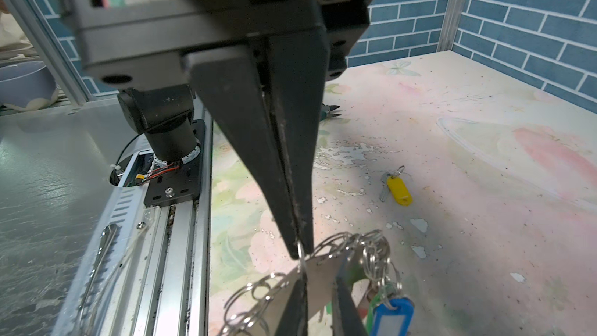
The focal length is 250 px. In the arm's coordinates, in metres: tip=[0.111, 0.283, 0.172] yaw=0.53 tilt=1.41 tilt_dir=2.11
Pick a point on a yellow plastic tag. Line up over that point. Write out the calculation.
Yellow plastic tag: at (396, 186)
Spot straight below the gripper: below the image
Gap right in the image: about 0.111 m
Gap up in the image: about 0.203 m
Image right, in the arm's axes = (cos(yaw), sin(yaw)) = (cos(0.53), sin(0.53)) = (0.863, 0.506)
Image up, in the arm's axes = (-sin(yaw), cos(yaw)) = (-0.506, 0.863)
Move = gap right * image right + gap up * image up = 0.111 * (0.863, 0.506) + 0.203 * (-0.506, 0.863) = (-0.007, 0.231) m
New position = tip + move = (0.111, 0.283) + (-0.007, 0.231) = (0.104, 0.514) m
Length of the move = sqrt((-0.007)^2 + 0.231^2) = 0.231 m
Already lined up (within 0.02 m)? 0.231 >= 0.02, so no
